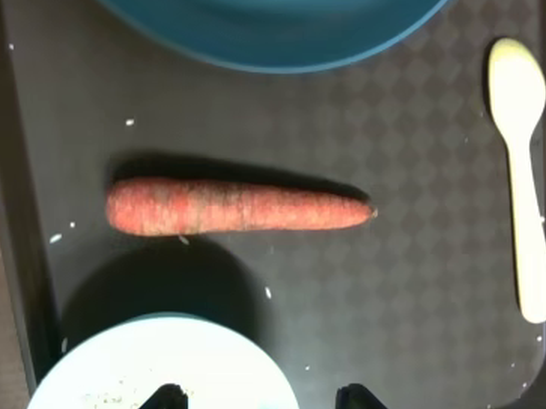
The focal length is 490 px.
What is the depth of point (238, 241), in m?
0.251
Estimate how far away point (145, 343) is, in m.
0.231
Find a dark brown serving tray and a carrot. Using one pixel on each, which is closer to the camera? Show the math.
Dark brown serving tray: at (376, 305), depth ≈ 27.0 cm
Carrot: at (158, 206), depth ≈ 22.1 cm
Depths: 22.1 < 27.0
Answer: carrot
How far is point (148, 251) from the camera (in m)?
0.243
